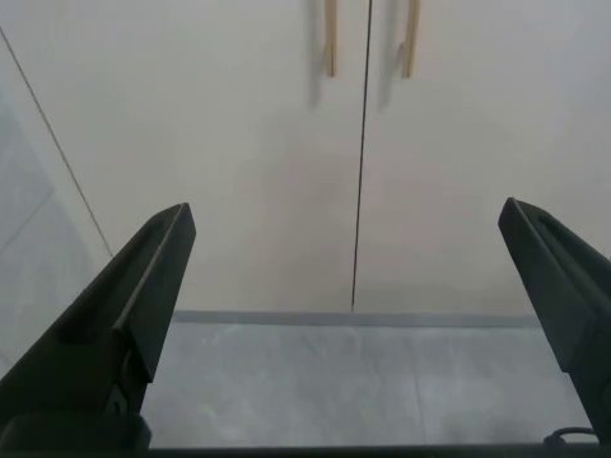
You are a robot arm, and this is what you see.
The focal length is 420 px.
The surface at x=200, y=24 nearer to the lens than the surface at x=483, y=377? -> Yes
Estimate the distance between the camera and the surface at x=225, y=187. I need it in centimetres. -> 56.2 centimetres
Range to the surface at x=483, y=290 in centimetres? -> 70.8 centimetres
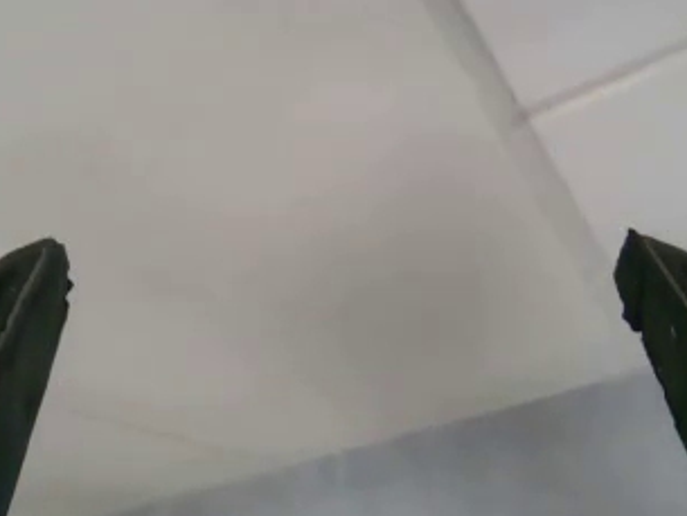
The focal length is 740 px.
The surface at x=368, y=269 nearer to the lens than the surface at x=179, y=122? -> No
Estimate the distance between the camera and the surface at x=381, y=474. I need it in centimetres. -> 90.6 centimetres
Range to the surface at x=253, y=194 in centimetres? -> 33.9 centimetres
